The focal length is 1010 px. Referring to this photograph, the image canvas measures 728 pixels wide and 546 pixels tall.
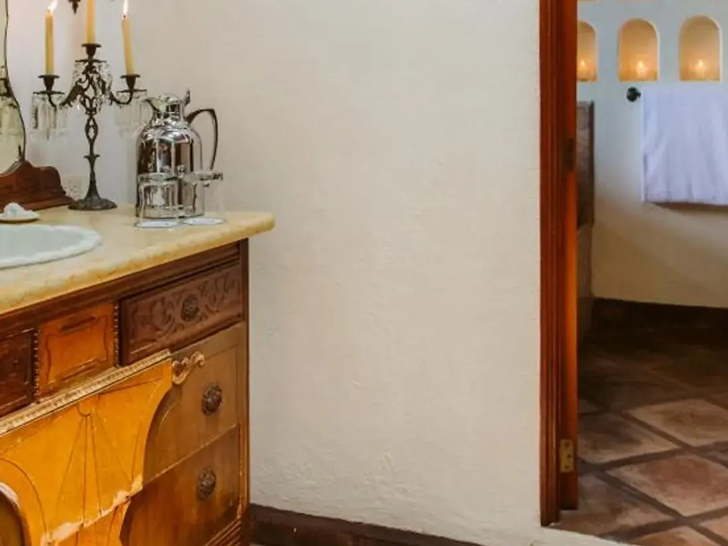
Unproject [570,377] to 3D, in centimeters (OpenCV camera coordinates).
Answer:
(49, 25, 253)

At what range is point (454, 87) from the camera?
245cm

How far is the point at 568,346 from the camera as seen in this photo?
8.36ft

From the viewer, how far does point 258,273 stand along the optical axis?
2.73 m

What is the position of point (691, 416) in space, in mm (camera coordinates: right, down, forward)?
(1109, 481, 3614)

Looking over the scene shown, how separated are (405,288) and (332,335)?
0.24 metres

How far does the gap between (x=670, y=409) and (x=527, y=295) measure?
1448 millimetres

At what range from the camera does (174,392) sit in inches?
78.6

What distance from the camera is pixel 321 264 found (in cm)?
266

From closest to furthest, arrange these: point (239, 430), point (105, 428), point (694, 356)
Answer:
1. point (105, 428)
2. point (239, 430)
3. point (694, 356)

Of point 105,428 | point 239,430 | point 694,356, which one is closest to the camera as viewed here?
point 105,428

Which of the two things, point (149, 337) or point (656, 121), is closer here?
point (149, 337)

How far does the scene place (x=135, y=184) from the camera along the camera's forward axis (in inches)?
102

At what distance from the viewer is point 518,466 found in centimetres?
255

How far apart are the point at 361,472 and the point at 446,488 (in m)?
0.23

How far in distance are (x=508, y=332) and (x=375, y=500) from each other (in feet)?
1.91

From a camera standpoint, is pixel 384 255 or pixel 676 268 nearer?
pixel 384 255

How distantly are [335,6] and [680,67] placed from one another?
244 centimetres

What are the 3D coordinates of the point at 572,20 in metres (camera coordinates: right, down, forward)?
(0.49, -0.60, 2.41)

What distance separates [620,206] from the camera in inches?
184

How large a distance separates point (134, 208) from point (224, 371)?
57 centimetres

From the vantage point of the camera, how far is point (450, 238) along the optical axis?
2.52 m

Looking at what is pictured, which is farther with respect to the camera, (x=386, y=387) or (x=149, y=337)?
(x=386, y=387)
